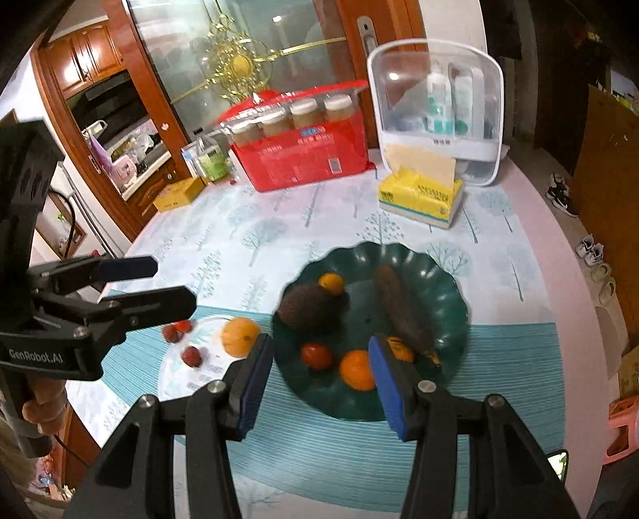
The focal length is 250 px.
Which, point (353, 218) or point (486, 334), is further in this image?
point (353, 218)

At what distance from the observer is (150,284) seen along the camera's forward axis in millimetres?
470

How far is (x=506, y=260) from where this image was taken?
297mm

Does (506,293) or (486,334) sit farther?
(506,293)

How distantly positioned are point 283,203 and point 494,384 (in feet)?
1.641

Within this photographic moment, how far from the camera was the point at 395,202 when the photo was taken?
40.0 cm

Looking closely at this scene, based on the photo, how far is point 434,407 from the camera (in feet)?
0.203

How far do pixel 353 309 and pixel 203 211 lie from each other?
1.698 feet

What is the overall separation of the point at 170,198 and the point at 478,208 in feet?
2.746

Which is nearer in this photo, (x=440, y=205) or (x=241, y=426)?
(x=241, y=426)

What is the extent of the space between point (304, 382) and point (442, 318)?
0.176 meters

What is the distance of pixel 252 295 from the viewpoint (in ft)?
1.225

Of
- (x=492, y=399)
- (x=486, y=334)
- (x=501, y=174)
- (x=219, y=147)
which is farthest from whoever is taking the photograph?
(x=219, y=147)

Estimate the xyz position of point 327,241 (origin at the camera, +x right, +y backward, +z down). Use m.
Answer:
(0.014, -0.411, -0.030)

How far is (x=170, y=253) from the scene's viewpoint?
0.526 metres

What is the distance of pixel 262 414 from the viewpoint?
0.246 metres

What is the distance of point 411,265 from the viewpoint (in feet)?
1.033

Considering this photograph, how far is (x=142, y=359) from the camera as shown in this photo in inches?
13.24

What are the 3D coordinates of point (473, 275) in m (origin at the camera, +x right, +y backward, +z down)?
(0.217, -0.299, 0.019)

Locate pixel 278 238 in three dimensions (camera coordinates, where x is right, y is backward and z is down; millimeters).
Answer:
(-75, -450, -39)

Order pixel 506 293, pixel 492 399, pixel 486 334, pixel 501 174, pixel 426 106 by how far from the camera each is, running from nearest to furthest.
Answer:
pixel 492 399 → pixel 486 334 → pixel 506 293 → pixel 426 106 → pixel 501 174

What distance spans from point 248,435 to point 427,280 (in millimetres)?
297

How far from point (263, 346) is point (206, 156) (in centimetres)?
69.6
